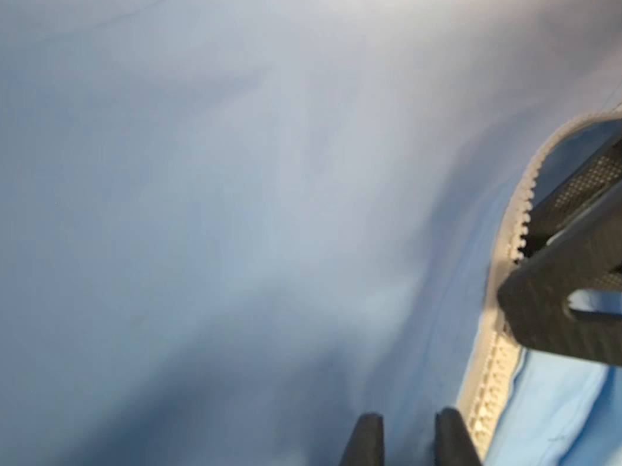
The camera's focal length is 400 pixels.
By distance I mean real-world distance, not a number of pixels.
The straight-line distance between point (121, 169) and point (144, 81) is 25 mm.
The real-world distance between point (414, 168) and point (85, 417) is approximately 107 mm.
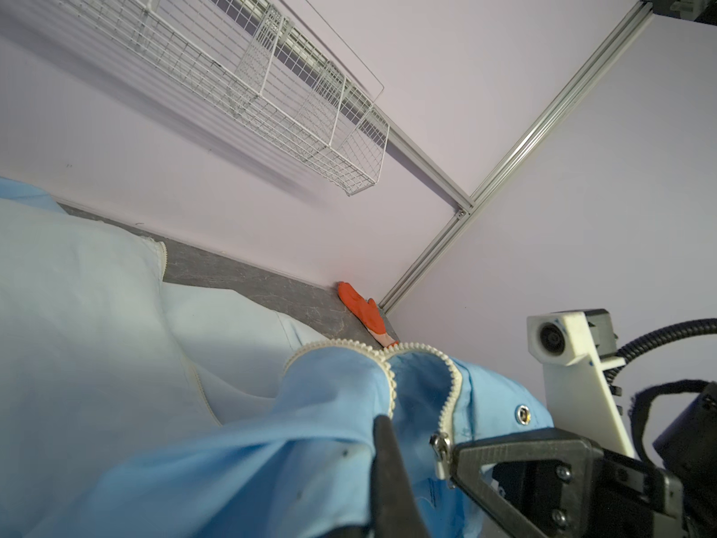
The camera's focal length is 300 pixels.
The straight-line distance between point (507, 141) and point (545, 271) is 323 mm.
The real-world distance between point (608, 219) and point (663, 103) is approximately 253 mm.
